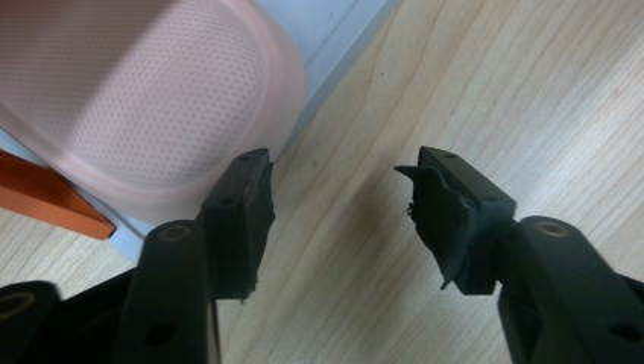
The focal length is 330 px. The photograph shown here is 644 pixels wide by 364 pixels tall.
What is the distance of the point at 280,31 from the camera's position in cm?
12.4

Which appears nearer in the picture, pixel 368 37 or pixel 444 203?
pixel 444 203

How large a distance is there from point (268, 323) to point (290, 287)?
0.054 feet

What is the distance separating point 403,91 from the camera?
132 millimetres

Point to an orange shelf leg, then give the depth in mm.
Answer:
(47, 202), 110 mm

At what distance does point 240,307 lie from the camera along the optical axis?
0.423 ft

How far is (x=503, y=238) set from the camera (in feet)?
0.25

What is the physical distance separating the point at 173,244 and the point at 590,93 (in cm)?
15.2

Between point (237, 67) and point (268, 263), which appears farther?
point (268, 263)

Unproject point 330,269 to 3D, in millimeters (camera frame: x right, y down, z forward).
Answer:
(3, 34, 127)

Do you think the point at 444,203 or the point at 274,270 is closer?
the point at 444,203

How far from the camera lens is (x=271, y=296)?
0.421 feet

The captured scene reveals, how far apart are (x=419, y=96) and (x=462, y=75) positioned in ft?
0.06

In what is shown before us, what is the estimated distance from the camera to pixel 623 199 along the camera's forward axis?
0.392 ft

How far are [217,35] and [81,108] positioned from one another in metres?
0.05

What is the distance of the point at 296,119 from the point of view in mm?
128

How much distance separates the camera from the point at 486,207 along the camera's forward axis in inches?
2.87

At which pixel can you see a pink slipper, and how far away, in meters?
(138,99), 0.107 meters

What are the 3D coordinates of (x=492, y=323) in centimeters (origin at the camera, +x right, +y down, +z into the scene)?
(6.2, 5.2, 11.9)
